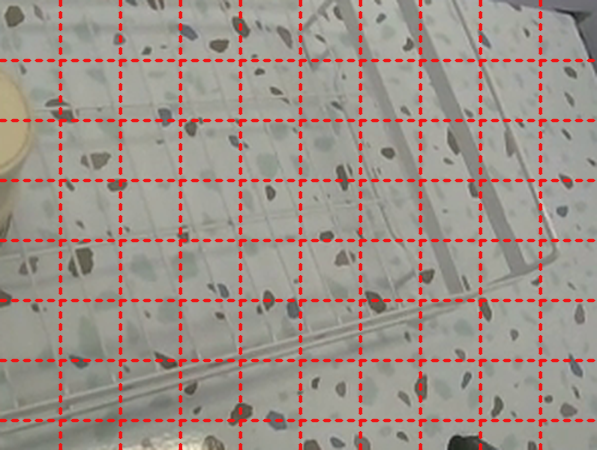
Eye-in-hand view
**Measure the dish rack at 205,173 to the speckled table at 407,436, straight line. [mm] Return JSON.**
{"value_mm": 229}

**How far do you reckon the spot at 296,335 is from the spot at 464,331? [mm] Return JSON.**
{"value_mm": 157}

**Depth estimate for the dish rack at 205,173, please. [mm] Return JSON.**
{"value_mm": 545}

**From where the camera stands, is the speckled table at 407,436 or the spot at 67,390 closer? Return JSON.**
{"value": "spot at 67,390"}

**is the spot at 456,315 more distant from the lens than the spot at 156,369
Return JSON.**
{"value": true}

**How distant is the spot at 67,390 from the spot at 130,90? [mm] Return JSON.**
{"value_mm": 216}

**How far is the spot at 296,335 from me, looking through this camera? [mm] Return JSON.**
{"value_mm": 528}

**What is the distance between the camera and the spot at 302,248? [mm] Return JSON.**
{"value_mm": 563}

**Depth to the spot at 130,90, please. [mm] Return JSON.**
{"value_mm": 541}

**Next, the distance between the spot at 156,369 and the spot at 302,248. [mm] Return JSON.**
{"value_mm": 150}

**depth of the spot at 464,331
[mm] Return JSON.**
{"value_mm": 615}

